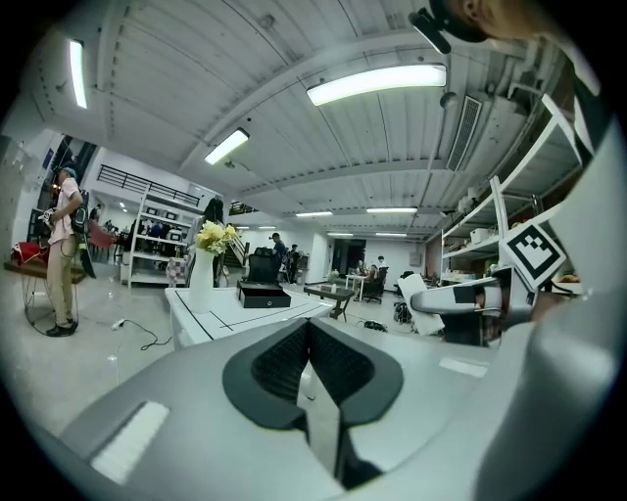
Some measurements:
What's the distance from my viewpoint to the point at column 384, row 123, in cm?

~149.9 cm

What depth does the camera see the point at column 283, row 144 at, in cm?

~222.6 cm

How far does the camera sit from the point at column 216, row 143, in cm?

~213.8 cm

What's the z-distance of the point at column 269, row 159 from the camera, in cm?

~268.3 cm

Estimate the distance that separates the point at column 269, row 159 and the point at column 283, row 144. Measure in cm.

~57.8 cm

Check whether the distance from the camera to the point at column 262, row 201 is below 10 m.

Yes

